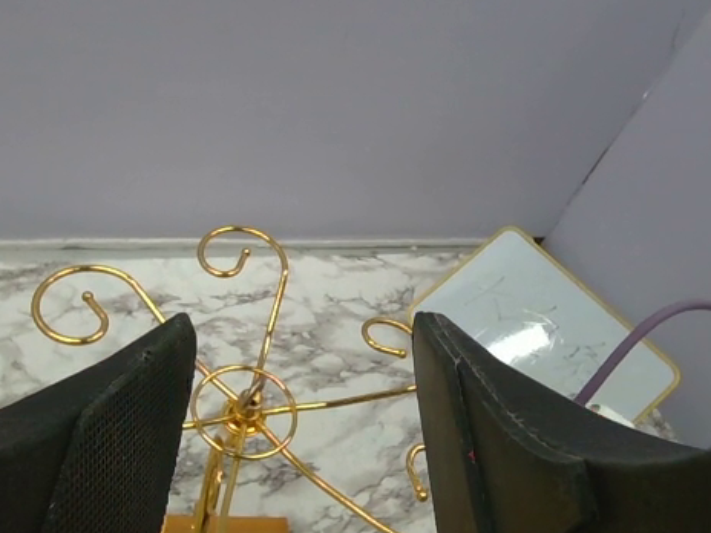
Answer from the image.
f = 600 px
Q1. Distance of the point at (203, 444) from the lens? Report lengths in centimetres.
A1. approximately 63.6 cm

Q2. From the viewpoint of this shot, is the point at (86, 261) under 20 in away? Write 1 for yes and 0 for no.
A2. 0

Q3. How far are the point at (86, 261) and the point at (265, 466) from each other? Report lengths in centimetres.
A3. approximately 35.1 cm

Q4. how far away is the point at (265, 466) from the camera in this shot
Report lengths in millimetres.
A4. approximately 643 mm

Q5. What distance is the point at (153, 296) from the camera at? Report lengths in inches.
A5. approximately 29.6 in

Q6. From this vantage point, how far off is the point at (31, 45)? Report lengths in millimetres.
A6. approximately 579 mm

